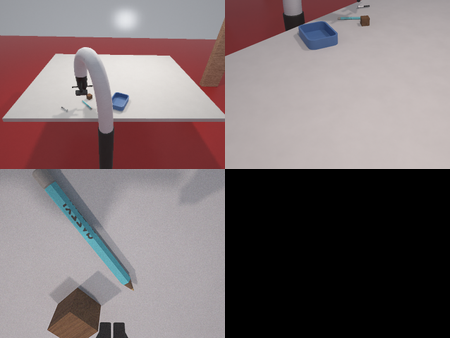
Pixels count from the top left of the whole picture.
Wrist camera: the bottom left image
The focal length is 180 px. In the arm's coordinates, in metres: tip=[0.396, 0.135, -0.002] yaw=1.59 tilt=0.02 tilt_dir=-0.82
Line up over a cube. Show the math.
Cube: at (76, 316)
Spot straight below the gripper: (114, 263)
Offset right in the picture ≈ -0.030 m
Offset up in the picture ≈ -0.037 m
Picture right, in the arm's axes = (cos(yaw), sin(yaw)) = (cos(1.59), sin(1.59)) = (-0.019, 1.000)
Picture up, in the arm's axes = (-sin(yaw), cos(yaw)) = (-1.000, -0.019)
Move = offset right × picture right + offset up × picture up = -0.030 × (-0.019, 1.000) + (-0.037) × (-1.000, -0.019) = (0.038, -0.029) m
Goal = tip + move = (0.396, 0.135) + (0.038, -0.029) = (0.434, 0.106) m
Length of the move = √(0.038² + (-0.029)²) = 0.048 m
Lined up before the move (within 0.02 m)? 0.048 ≥ 0.02, so no
